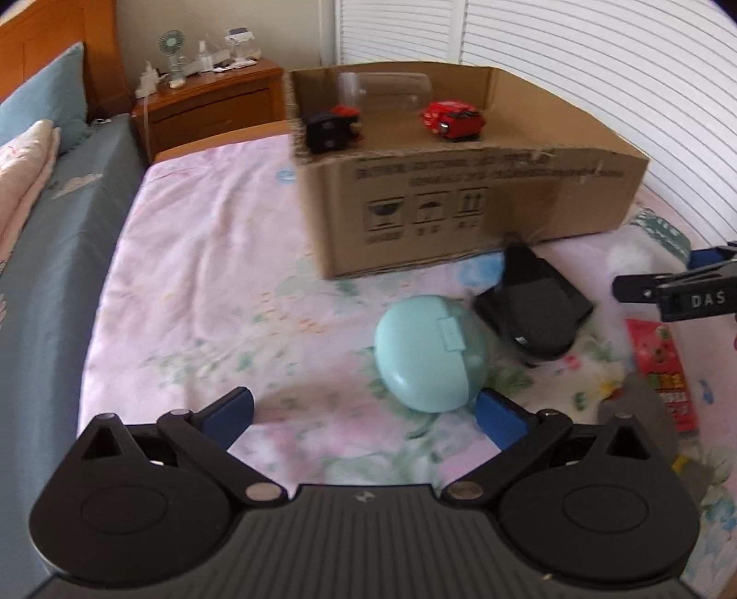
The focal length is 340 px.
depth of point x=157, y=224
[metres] 0.240
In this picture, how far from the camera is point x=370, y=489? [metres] 0.060
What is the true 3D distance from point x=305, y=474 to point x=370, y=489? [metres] 0.084
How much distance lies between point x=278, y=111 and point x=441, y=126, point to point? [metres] 0.886
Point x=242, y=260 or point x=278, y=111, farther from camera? point x=278, y=111
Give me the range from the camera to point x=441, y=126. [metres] 0.275
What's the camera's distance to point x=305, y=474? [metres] 0.132
